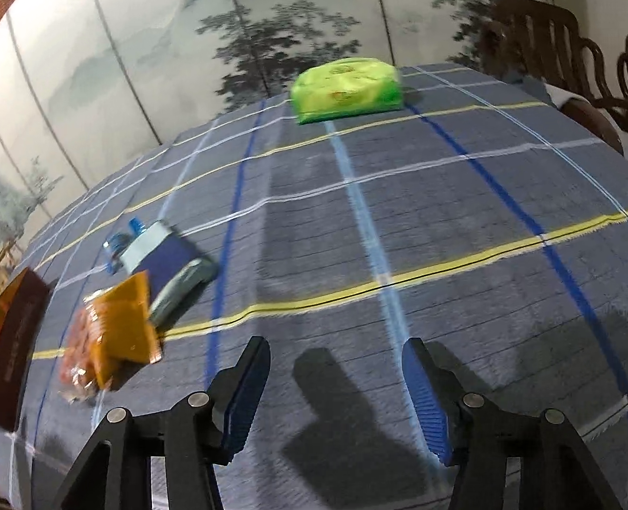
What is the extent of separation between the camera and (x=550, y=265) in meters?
0.126

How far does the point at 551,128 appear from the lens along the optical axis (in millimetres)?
223

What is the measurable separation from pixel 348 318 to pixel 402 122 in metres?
0.242

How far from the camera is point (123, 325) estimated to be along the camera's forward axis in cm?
15.9

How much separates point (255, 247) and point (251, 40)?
0.966 m

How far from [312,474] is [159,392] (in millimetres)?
104

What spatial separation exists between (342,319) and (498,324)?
0.079m

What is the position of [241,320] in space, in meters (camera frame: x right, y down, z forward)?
(-0.043, 0.038, 0.164)

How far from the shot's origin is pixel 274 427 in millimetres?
116

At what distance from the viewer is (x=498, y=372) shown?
103mm

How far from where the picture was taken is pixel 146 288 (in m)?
0.183

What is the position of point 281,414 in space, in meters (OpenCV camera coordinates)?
(-0.016, 0.073, 0.120)

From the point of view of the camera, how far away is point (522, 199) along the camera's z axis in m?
0.167

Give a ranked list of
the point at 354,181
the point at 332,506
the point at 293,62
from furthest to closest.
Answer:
the point at 293,62, the point at 354,181, the point at 332,506

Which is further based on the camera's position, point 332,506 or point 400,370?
point 400,370

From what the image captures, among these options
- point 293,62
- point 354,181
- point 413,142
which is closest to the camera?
point 354,181

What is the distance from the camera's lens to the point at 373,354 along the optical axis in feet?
0.423

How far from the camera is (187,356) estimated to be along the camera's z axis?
15.7 centimetres

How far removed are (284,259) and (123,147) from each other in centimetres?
124.2

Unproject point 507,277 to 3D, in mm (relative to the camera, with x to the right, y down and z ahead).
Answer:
(103, 11, 132)

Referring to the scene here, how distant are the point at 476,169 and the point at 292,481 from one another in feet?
0.792

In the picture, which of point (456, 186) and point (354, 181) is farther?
point (354, 181)

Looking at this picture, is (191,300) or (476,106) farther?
(476,106)
